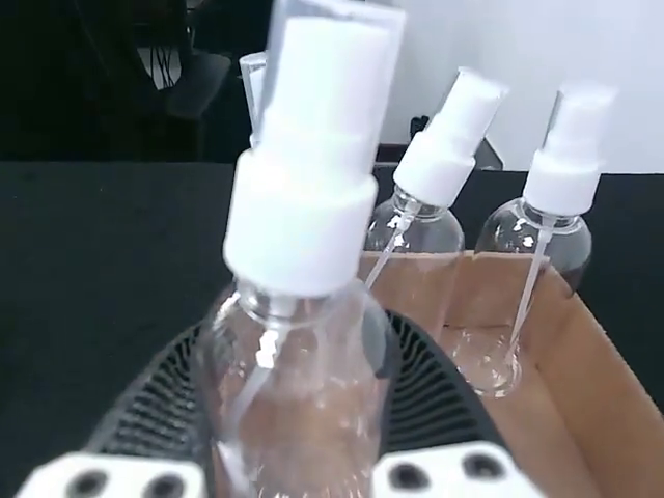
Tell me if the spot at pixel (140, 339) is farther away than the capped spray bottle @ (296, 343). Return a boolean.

True

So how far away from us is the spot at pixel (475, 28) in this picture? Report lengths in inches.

Around 45.3 inches

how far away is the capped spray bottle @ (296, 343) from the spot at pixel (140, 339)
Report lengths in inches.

Around 6.2 inches

